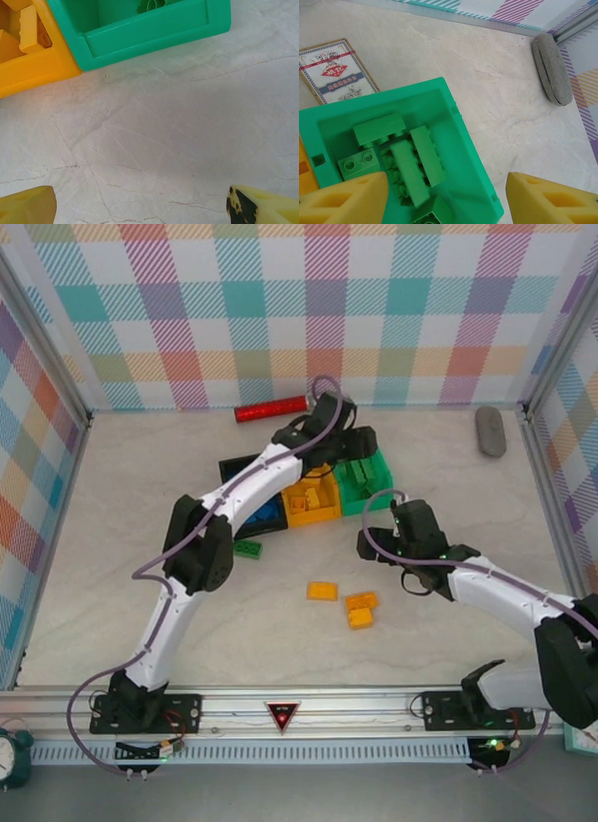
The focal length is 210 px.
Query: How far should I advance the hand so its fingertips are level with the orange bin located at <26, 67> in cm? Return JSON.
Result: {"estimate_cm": 11.4}
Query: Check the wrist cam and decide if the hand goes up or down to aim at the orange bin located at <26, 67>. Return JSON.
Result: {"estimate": "up"}
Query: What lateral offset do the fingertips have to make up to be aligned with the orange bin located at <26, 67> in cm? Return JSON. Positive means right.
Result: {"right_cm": -9.8}
